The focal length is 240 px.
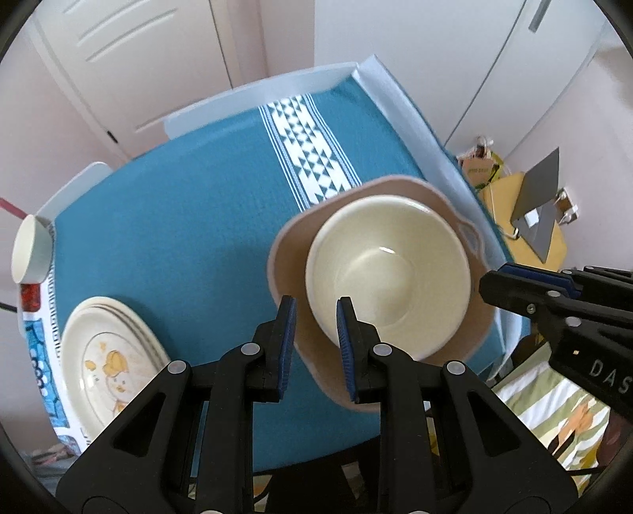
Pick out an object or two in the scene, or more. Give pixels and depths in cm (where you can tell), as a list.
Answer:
- teal tablecloth [198, 205]: 23.4 cm
- cream bowl [389, 273]: 17.2 cm
- white cup [31, 249]
- tan dish [289, 253]

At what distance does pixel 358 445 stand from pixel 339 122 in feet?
1.150

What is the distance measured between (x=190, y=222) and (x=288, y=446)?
23.8cm

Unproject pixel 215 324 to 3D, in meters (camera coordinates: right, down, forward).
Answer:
(-0.087, 0.069, 0.198)

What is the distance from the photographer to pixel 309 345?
152mm

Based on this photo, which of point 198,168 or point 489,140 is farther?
point 489,140

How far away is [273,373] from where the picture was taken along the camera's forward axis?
70mm

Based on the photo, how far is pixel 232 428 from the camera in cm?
4.5

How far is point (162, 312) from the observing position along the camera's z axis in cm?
19.8

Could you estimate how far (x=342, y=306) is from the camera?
10.4cm

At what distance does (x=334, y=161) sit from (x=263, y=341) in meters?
0.214

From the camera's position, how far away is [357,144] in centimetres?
26.0

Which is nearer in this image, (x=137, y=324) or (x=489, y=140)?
(x=137, y=324)

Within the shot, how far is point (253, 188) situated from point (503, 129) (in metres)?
0.811

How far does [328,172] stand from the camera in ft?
0.810

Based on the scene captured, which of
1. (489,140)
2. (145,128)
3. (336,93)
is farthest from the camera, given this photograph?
(145,128)

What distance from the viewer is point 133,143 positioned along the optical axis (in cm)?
109.0

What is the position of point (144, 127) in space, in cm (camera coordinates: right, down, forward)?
(-97.9, -69.3, 102.7)
